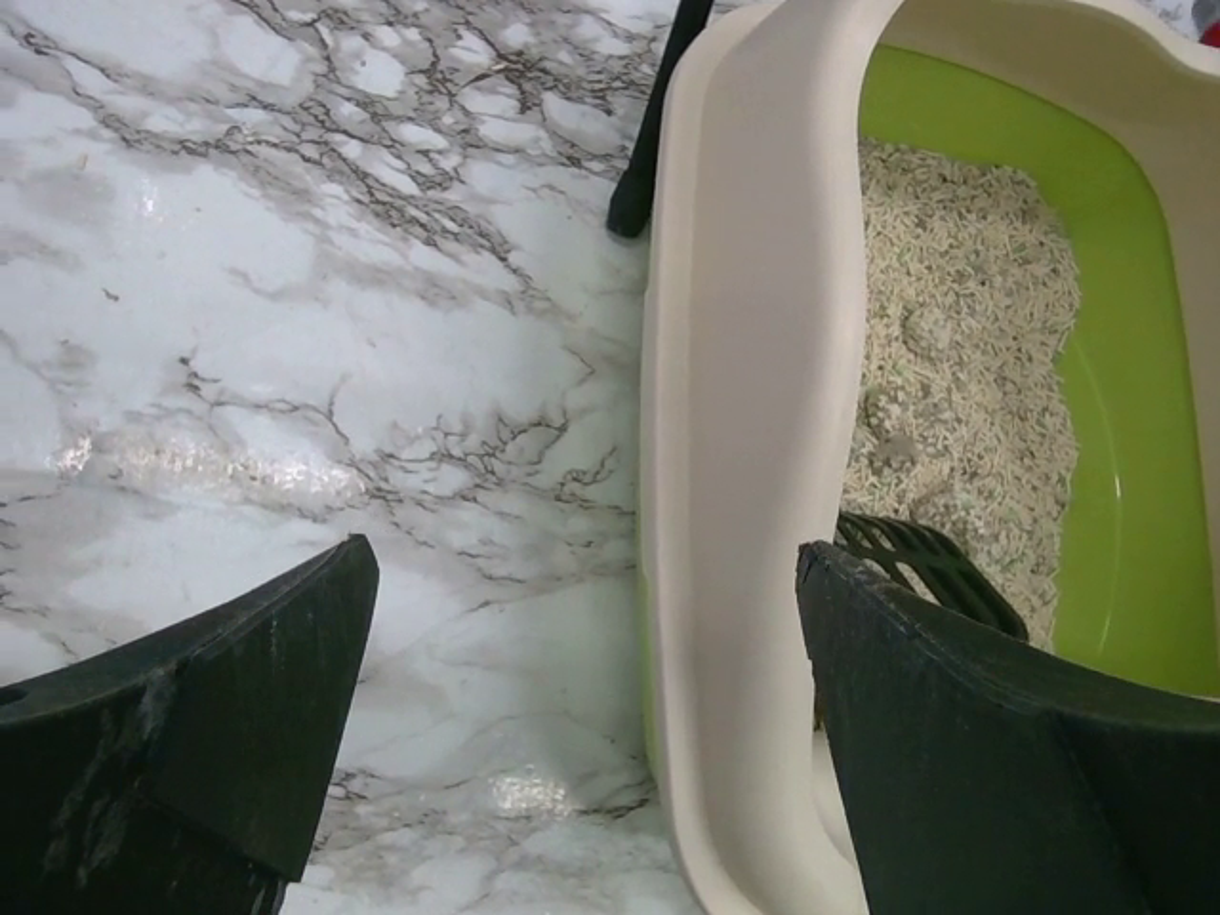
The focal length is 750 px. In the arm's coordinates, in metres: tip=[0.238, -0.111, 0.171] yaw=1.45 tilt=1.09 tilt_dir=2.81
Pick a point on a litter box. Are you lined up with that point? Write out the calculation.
Litter box: at (1081, 94)
Where the gripper would land if it went straight down: (449, 581)
Error right in the picture: about 0.250 m
Error up in the picture: about 0.213 m
Picture right, in the arm's axes = (cos(yaw), sin(yaw)) = (cos(1.45), sin(1.45)) = (0.121, 0.993)
Picture up, in the arm's axes = (-sin(yaw), cos(yaw)) = (-0.993, 0.121)
Move = error right * picture right + error up * picture up = 0.250 * (0.121, 0.993) + 0.213 * (-0.993, 0.121) = (-0.181, 0.274) m
Target = tip + move = (0.238, -0.111) + (-0.181, 0.274) = (0.057, 0.163) m
Distance to move = sqrt((-0.181)^2 + 0.274^2) = 0.328 m
Lined up (within 0.02 m)? 0.328 >= 0.02, so no
